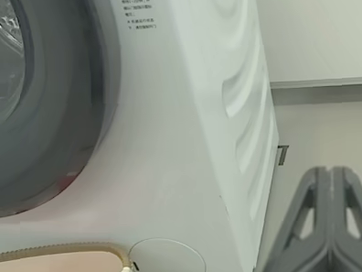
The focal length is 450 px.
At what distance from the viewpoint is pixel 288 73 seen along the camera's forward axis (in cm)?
110.6

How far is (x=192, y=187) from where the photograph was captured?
580 millimetres

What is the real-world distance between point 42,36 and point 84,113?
84 millimetres

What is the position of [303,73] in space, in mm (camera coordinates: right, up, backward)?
(294, 155, -1091)

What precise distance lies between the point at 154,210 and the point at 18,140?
17.4 centimetres

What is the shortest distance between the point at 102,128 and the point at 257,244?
13.41 inches

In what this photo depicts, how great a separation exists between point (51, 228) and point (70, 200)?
63 mm

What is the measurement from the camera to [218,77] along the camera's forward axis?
605 mm

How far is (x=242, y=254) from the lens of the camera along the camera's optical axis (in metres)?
0.636

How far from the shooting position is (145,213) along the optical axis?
61.8cm

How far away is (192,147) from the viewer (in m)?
0.550

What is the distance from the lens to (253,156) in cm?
75.9

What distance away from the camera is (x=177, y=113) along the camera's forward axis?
53.1cm

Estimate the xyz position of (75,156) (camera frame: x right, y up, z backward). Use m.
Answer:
(-0.110, -0.024, -0.537)

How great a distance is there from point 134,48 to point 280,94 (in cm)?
75.4

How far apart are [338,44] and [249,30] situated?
1.007ft

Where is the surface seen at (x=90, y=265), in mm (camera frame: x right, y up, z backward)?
(-121, -177, -657)

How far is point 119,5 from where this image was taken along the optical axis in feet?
1.611
